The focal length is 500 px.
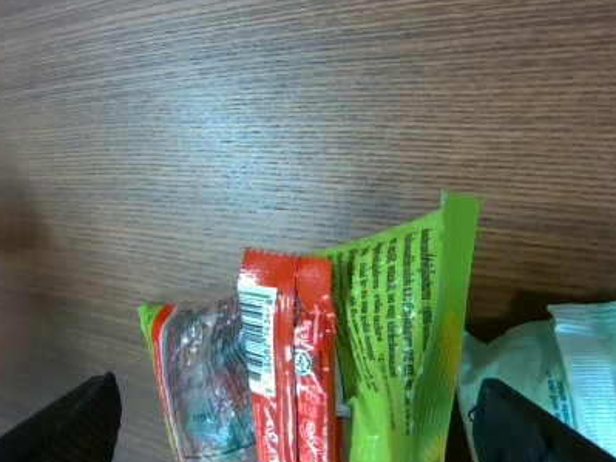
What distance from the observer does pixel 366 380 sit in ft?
0.43

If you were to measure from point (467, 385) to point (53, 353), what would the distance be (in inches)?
8.59

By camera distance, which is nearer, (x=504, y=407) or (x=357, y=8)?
(x=504, y=407)

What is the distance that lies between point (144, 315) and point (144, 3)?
140mm

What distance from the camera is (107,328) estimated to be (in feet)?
0.80

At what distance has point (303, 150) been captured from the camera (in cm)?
18.9

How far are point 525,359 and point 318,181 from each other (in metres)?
0.09

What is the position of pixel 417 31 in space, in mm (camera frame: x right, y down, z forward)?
(37, -67, 168)

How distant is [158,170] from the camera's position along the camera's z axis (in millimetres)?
223

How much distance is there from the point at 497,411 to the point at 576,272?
82 mm

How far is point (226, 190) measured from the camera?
0.21 meters

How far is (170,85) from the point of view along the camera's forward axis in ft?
0.71

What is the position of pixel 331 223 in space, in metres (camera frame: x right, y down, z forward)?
(0.008, -0.003, 0.185)

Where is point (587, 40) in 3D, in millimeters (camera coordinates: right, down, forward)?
(81, -55, 145)

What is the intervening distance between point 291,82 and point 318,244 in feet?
0.21

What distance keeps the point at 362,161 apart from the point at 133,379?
5.92 inches

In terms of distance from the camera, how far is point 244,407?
6.76 inches

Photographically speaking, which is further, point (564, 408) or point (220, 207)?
point (220, 207)

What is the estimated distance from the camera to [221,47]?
20.4 centimetres

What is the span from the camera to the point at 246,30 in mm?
198

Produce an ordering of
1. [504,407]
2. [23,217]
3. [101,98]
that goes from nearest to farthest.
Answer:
[504,407] → [101,98] → [23,217]

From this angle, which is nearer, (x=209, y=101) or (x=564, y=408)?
(x=564, y=408)

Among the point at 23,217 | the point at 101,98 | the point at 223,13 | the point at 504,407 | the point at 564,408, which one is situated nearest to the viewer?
the point at 504,407
